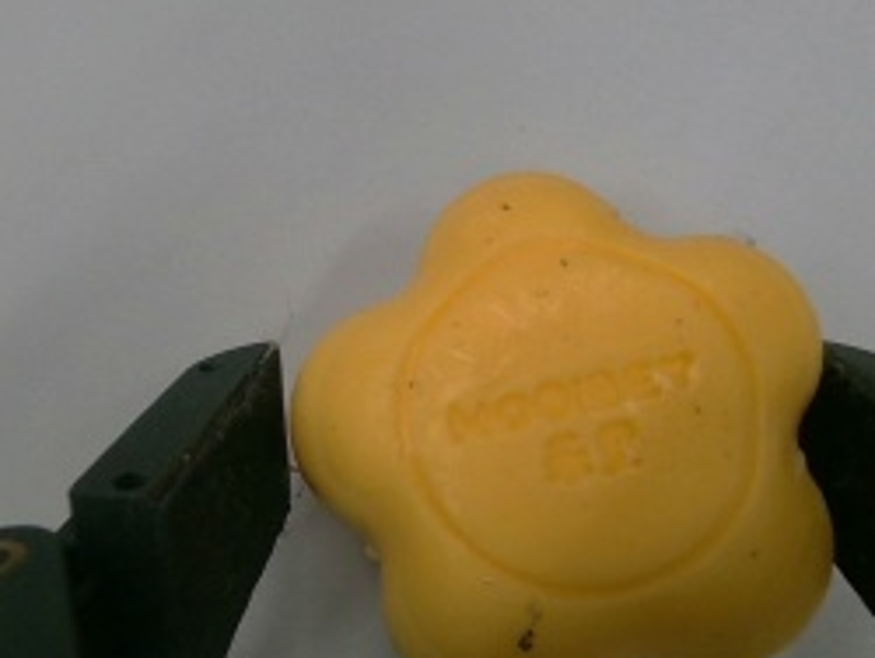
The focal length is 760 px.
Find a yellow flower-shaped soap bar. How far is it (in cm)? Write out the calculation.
Location: (547, 411)
Opposite edges: (327, 501), (817, 369)
Apparent size = sqrt((817 - 327)^2 + (501 - 369)^2) = 507 px
Actual size: about 5.0 cm
Depth = focal length * actual size / apparent size = 760 * 5.0 / 507 = 7.5 cm
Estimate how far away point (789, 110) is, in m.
0.132
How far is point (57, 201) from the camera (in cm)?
12.9
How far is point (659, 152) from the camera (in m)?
0.130
